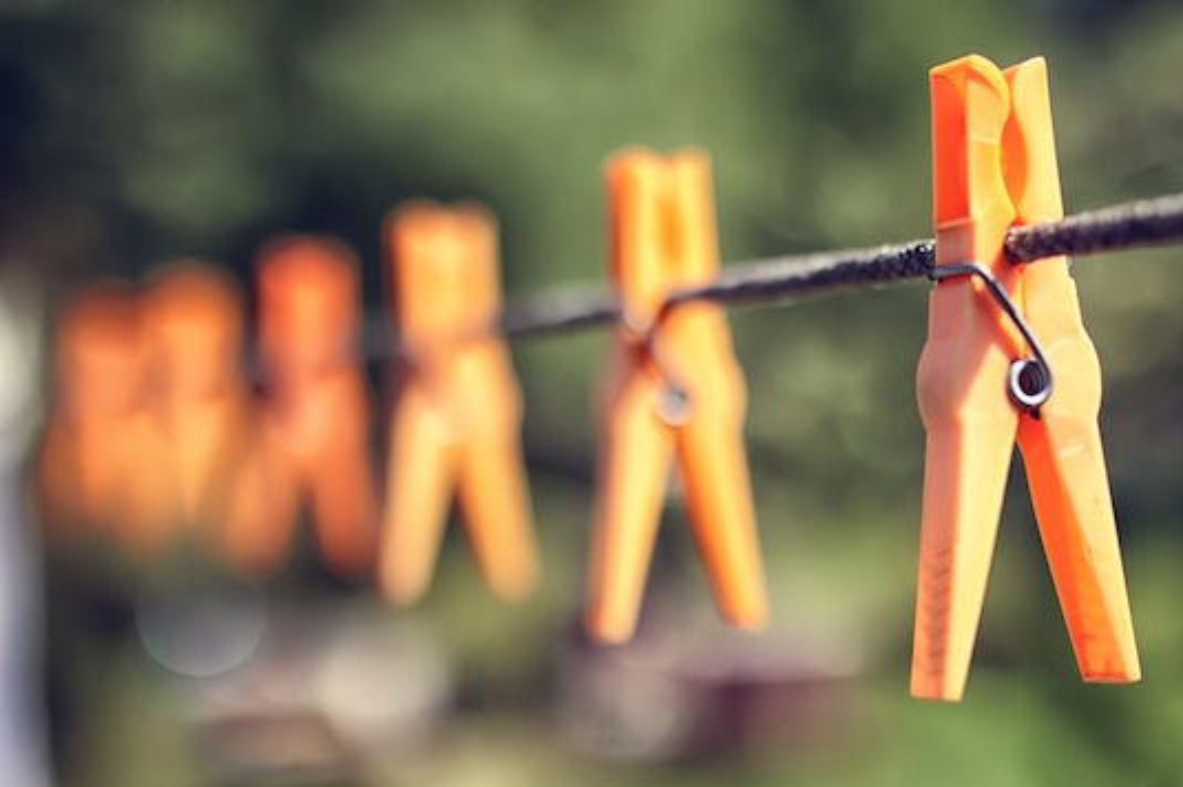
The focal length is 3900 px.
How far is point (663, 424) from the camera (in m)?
0.56
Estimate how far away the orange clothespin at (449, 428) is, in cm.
65.3
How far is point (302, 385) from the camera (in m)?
0.80
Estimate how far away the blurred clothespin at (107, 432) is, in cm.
99.3
